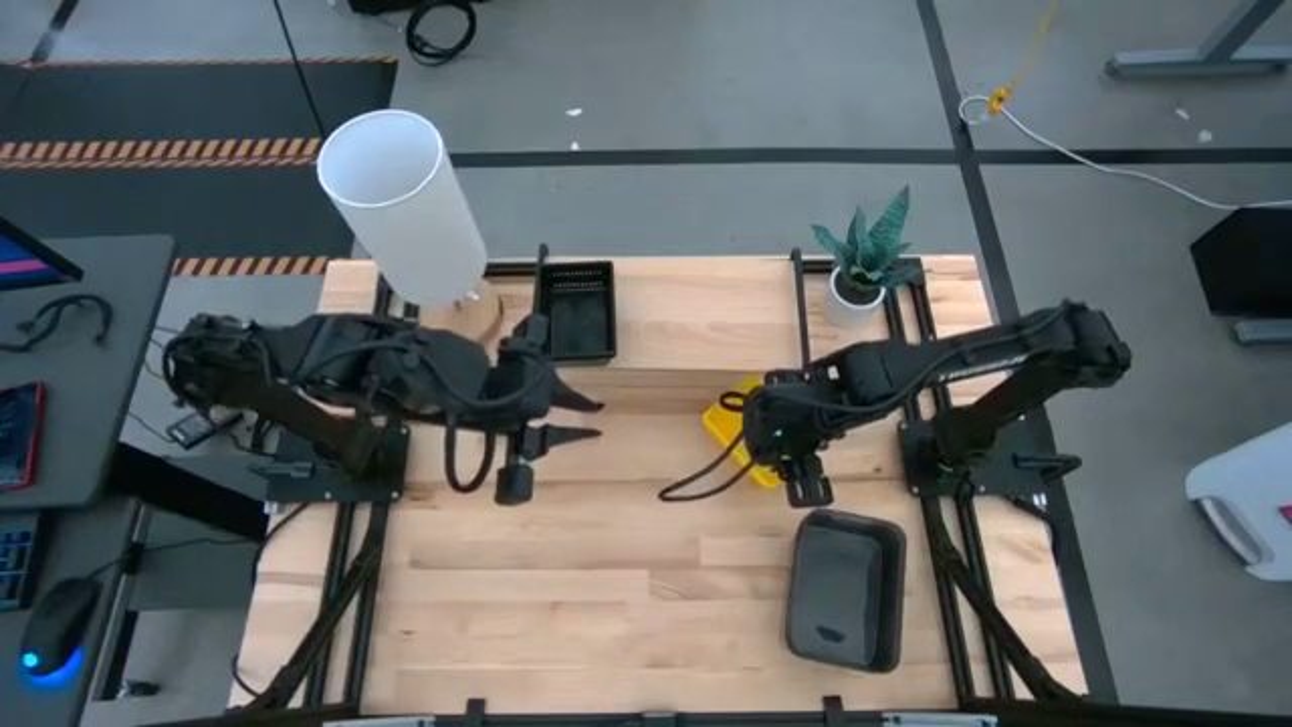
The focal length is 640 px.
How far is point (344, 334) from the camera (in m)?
0.538
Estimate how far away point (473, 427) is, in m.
0.589
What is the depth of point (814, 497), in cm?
77.8
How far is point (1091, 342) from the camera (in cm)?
67.9
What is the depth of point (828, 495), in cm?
78.4
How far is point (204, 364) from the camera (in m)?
0.616
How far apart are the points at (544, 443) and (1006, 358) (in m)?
0.465
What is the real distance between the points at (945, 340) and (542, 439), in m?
0.422
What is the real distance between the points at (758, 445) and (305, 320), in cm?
49.7
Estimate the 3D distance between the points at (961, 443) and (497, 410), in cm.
65.4
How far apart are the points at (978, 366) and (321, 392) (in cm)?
61.3
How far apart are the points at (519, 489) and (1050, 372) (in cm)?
60.3
